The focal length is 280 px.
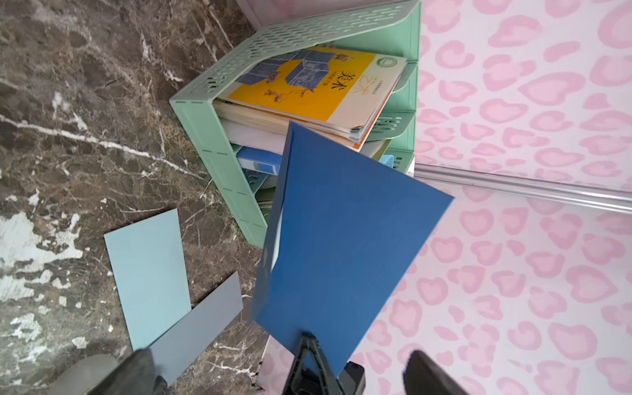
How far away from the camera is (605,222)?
0.69 meters

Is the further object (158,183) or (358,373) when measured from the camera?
(158,183)

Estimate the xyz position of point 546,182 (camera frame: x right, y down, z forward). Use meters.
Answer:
(0.526, -0.030, 0.722)

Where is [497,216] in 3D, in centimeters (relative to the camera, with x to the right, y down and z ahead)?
(45.1, 4.7, 77.0)

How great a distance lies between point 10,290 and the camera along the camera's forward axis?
26.0cm

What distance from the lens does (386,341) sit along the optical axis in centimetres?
76.3

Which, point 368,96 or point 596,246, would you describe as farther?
point 596,246

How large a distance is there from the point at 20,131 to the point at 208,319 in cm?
41.9

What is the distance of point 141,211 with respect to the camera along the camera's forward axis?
0.37 meters

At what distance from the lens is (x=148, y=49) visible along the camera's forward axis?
13.51 inches

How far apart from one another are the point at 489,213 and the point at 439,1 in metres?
0.54

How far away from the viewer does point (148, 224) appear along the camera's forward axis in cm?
38.4

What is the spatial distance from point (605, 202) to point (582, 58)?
0.39m

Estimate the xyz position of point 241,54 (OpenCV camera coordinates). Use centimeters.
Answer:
(-12.2, -21.4, 44.0)

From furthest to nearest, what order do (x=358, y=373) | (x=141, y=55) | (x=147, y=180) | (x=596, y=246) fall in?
1. (x=596, y=246)
2. (x=147, y=180)
3. (x=141, y=55)
4. (x=358, y=373)

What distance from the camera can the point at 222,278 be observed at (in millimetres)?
553

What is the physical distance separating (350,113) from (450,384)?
12.73 inches

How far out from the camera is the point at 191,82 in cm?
40.6

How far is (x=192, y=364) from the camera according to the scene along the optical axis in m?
0.53

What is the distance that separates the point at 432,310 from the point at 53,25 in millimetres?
868

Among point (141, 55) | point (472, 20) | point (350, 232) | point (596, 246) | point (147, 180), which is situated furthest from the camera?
point (596, 246)

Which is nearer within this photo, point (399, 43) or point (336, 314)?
point (336, 314)

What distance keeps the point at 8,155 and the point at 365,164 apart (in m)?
0.35
